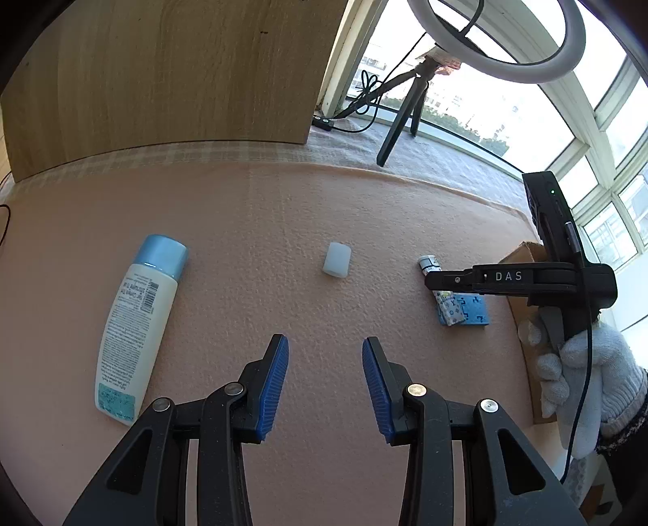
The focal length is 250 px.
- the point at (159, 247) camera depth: 158 mm
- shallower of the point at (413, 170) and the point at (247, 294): The point at (247, 294)
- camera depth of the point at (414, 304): 235 mm
